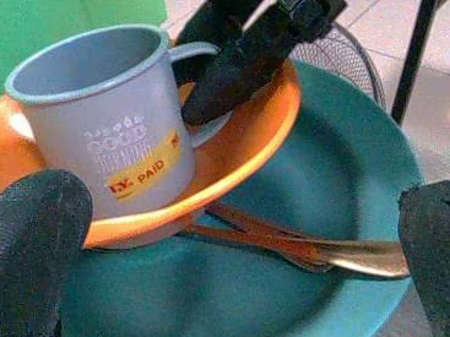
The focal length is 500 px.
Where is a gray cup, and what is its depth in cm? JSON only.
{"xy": [98, 94], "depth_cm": 19.8}
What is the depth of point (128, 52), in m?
0.252
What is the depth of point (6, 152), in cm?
27.5
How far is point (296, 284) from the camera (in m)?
0.232
